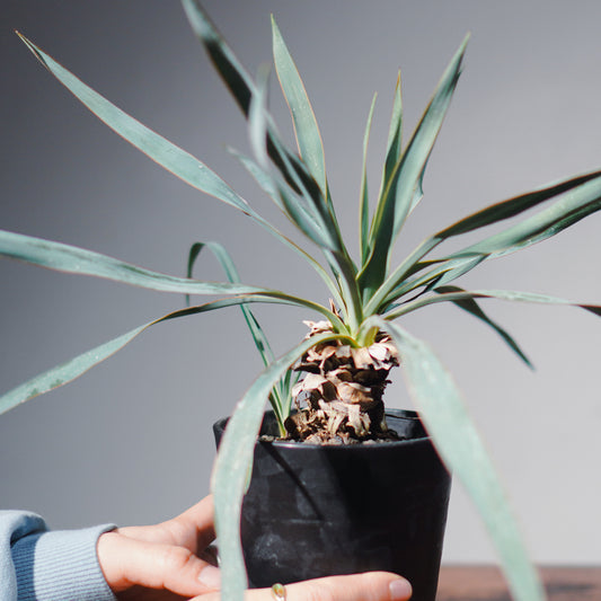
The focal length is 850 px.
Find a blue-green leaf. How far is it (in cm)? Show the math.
Position in the image: (241, 467)
Edge pixels: (223, 598), (305, 341)
Span in pixels = sqrt((305 - 223)^2 + (598 - 341)^2) = 270 px
Physical span ≈ 11.2 cm
Distance = focal length * physical span / span in pixels = 850 * 11.2 / 270 = 35.3 cm
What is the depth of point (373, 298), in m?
0.449
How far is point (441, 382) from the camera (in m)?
0.339
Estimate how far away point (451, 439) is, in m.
0.323
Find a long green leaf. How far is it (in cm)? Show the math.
Position in the image: (308, 227)
Edge pixels: (252, 98), (360, 321)
Span in pixels = sqrt((360 - 252)^2 + (321 - 98)^2) = 248 px
Physical span ≈ 11.9 cm
Distance = focal length * physical span / span in pixels = 850 * 11.9 / 248 = 40.8 cm
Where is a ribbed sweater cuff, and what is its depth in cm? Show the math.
Position in the image: (61, 566)
Edge pixels: (15, 565), (99, 567)
Span in pixels = sqrt((99 - 15)^2 + (567 - 565)^2) = 84 px
Physical span ≈ 5.3 cm
Distance = focal length * physical span / span in pixels = 850 * 5.3 / 84 = 53.6 cm
